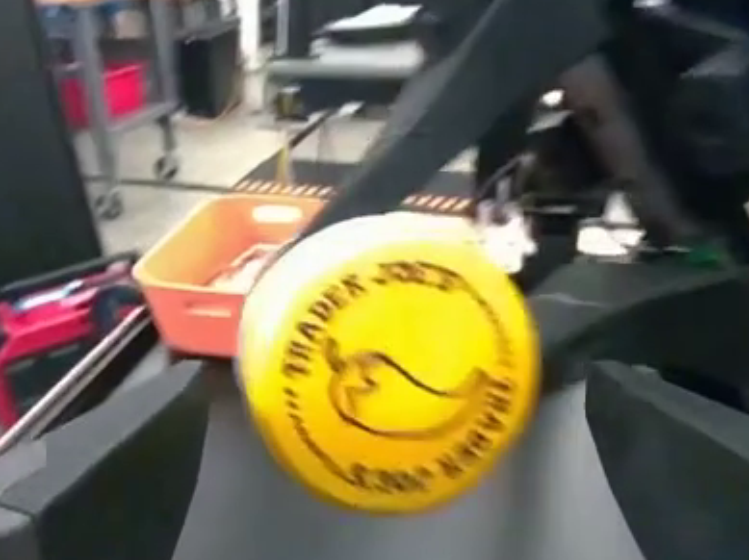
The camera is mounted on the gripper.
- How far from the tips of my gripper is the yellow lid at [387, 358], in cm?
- 1.7 cm
